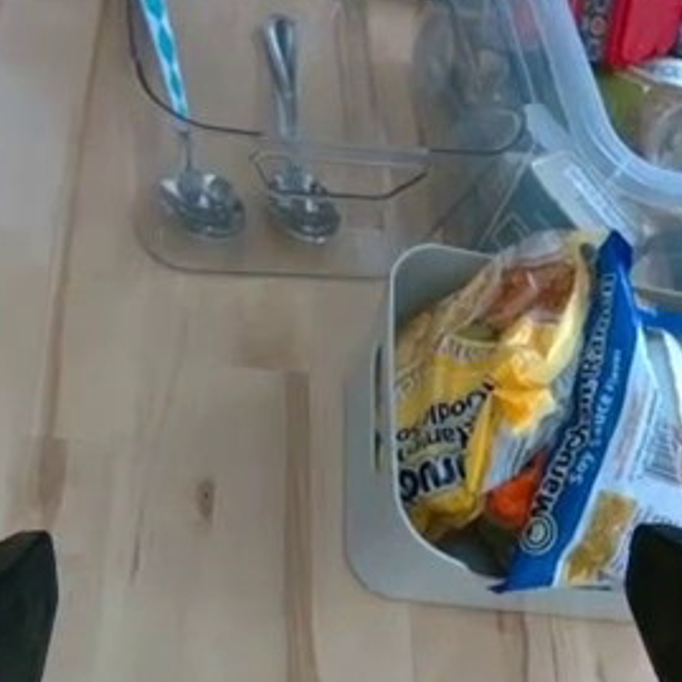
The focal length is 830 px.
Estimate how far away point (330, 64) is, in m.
0.50
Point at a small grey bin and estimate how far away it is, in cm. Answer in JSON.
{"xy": [404, 569], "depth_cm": 32.8}
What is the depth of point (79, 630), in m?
0.33
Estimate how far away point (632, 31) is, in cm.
40.4
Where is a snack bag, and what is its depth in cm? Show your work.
Location: (488, 346)
Opposite edges: (442, 536), (508, 249)
Size in pixels = √((508 − 442)² + (536 − 249)²) = 294 px
Actual size ≈ 11.8 cm
Distance from the camera = focal length × actual size / size in pixels = 830 × 11.8 / 294 = 33.3 cm
